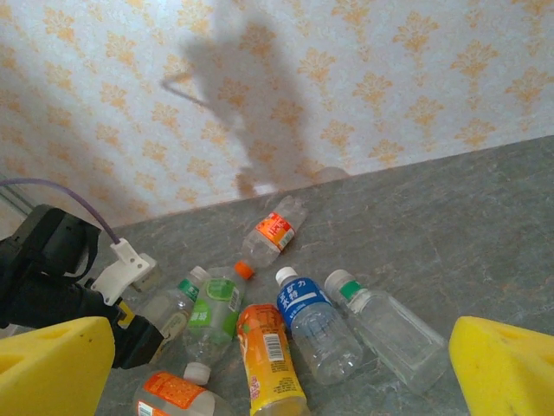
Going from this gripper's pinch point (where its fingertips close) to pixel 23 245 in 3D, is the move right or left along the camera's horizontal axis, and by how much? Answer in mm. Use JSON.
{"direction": "left", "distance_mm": 262}

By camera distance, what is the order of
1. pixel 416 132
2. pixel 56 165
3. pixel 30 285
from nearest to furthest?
pixel 30 285, pixel 416 132, pixel 56 165

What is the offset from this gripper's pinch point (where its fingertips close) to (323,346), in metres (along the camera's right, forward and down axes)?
(0.048, 0.287, 0.124)

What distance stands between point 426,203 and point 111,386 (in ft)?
1.855

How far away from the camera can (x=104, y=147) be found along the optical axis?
2.255ft

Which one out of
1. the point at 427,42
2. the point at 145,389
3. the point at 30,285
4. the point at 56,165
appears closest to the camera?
the point at 30,285

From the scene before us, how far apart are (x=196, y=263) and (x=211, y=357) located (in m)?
0.216

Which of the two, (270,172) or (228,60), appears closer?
(228,60)

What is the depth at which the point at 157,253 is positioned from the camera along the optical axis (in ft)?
2.317

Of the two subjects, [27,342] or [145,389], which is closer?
[27,342]

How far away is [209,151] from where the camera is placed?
2.147 ft

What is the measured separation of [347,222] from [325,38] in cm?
28.4

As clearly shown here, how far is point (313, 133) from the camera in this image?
59.4cm

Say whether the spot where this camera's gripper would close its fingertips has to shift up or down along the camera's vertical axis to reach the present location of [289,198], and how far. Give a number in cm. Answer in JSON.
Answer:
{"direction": "up", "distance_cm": 4.6}

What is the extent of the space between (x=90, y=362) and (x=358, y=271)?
0.444m

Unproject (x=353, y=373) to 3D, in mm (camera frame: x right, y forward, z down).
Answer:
(87, 398, 199)

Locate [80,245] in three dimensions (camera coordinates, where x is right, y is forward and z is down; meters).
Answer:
(-0.227, 0.381, 0.046)

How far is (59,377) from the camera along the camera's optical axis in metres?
0.072

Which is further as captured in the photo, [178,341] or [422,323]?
[178,341]

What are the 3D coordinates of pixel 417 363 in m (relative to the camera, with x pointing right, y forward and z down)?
(0.139, 0.341, 0.161)

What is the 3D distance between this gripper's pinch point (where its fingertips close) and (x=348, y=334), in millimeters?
330

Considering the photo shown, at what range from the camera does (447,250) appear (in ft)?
1.514

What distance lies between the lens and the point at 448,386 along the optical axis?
35.3cm

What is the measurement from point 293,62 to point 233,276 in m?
0.339

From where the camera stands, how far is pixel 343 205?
598 millimetres

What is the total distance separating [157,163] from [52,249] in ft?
1.192

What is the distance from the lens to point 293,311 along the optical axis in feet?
1.366
